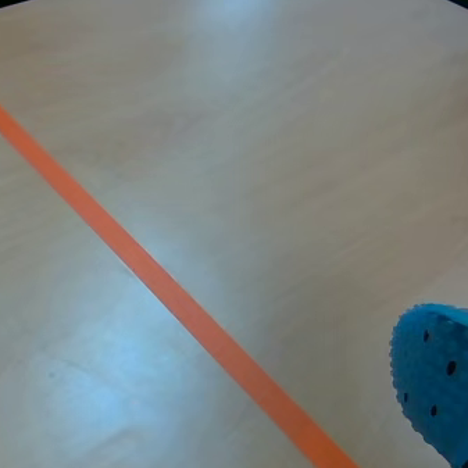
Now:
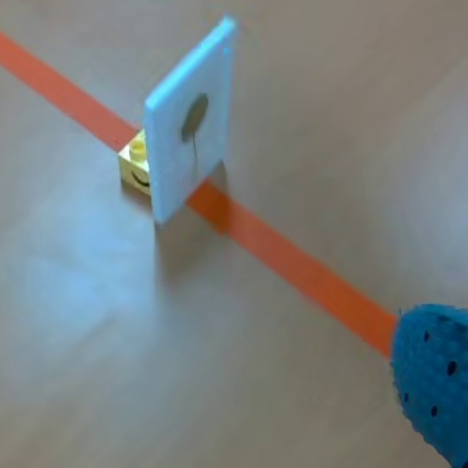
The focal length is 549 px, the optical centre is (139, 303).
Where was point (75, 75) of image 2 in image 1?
[132, 230]
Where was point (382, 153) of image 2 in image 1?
[371, 333]
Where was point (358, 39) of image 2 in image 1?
[363, 239]
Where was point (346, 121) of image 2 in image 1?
[344, 302]
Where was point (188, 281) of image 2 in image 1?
[196, 411]
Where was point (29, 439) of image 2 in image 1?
out of view
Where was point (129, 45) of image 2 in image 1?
[179, 213]
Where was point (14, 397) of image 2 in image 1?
out of view
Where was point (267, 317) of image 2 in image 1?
[257, 453]
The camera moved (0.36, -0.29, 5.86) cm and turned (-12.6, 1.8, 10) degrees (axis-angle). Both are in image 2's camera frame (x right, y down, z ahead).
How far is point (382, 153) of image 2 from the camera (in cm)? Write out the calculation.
Same point in image 1: (371, 333)
Lens distortion: small
Without the rotation = (371, 333) rotated by (12.6, -1.8, -10) degrees = (347, 172)
Parallax in x = 347 − 382 = -35 px
Pixels from centre = 347 − 139 = 208 px
Depth = (focal length × move right − pixels from centre × move ahead) / parallax = (549 × 0.36 − 208 × 5.86) / (-35) = (197.64 − 1218.88) / (-35) = -1021.24 / (-35) = 29.2 cm
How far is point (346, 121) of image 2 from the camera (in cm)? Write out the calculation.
Same point in image 1: (344, 302)
Lens distortion: small
Without the rotation = (344, 302) rotated by (12.6, -1.8, -10) degrees = (317, 145)
Parallax in x = 317 − 346 = -29 px
Pixels from centre = 317 − 139 = 178 px
Depth = (focal length × move right − pixels from centre × move ahead) / parallax = (549 × 0.36 − 178 × 5.86) / (-29) = (197.64 − 1043.08) / (-29) = -845.44 / (-29) = 29.2 cm
